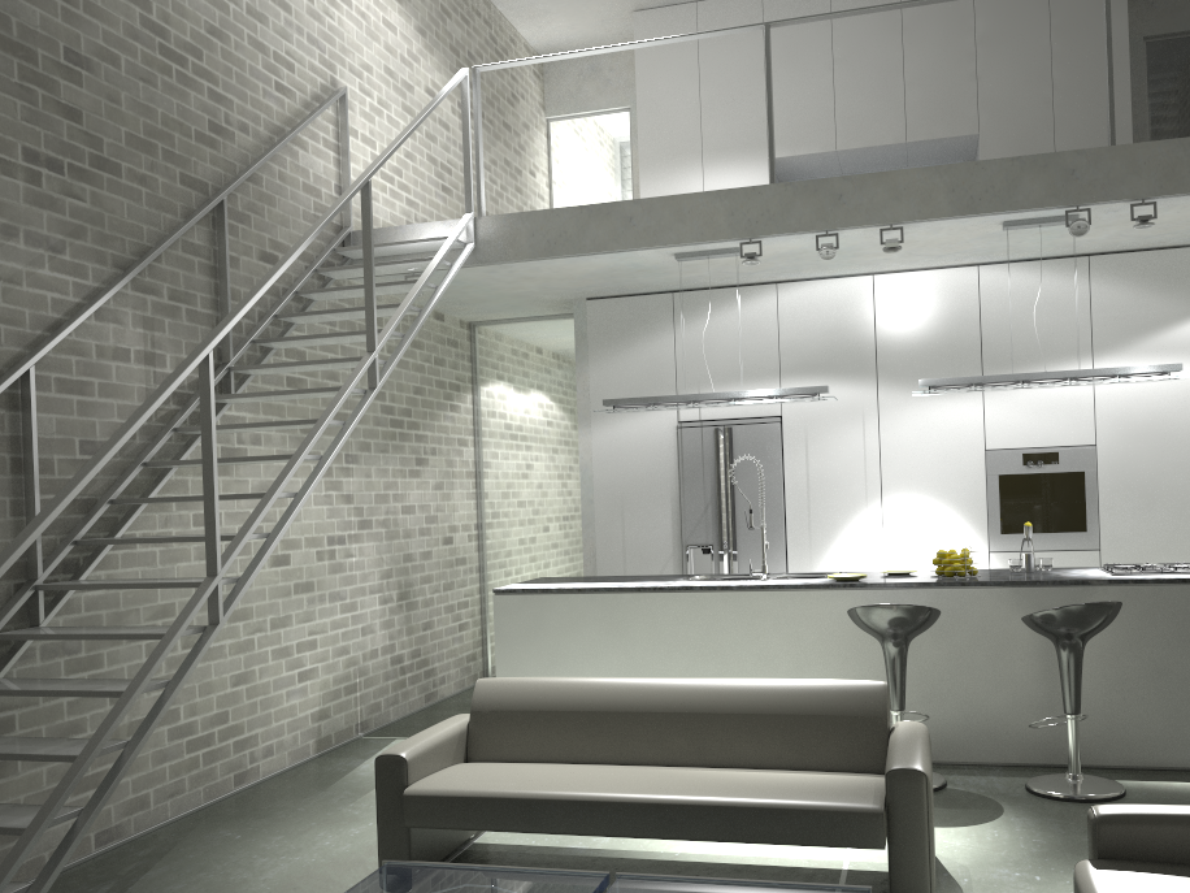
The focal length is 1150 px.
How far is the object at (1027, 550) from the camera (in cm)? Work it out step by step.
Edges: (1026, 521), (1030, 573)
Physical size ~ 29.9 cm
Apparent size = sqrt((1030 - 1026)**2 + (573 - 521)**2) = 52 px
Distance = focal length * physical size / apparent size = 1150 * 29.9 / 52 = 661.2 cm
